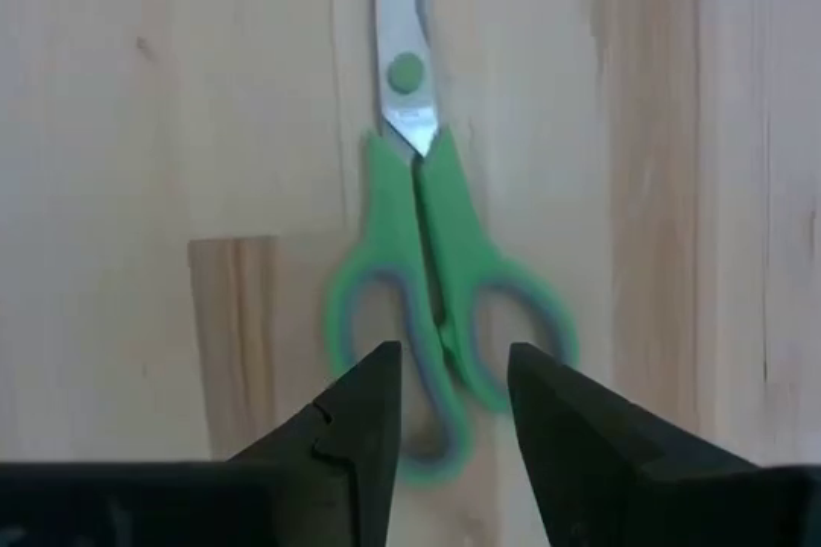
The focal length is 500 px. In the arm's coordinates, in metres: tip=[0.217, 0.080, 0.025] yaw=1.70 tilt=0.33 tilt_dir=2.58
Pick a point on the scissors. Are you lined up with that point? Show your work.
Scissors: pixel (455, 236)
Spot straight below the gripper: (416, 324)
Offset right in the image ≈ 0.012 m
Offset up in the image ≈ 0.027 m
Image right, in the arm's axes = (cos(yaw), sin(yaw)) = (cos(1.70), sin(1.70)) = (-0.129, 0.992)
Image up, in the arm's axes = (-sin(yaw), cos(yaw)) = (-0.992, -0.129)
Move = offset right * image right + offset up * image up = 0.012 * (-0.129, 0.992) + 0.027 * (-0.992, -0.129) = (-0.028, 0.008) m
Goal = tip + move = (0.217, 0.080) + (-0.028, 0.008) = (0.189, 0.088) m
Length of the move = sqrt((-0.028)^2 + 0.008^2) = 0.029 m
Lined up (within 0.02 m)? 0.029 >= 0.02, so no
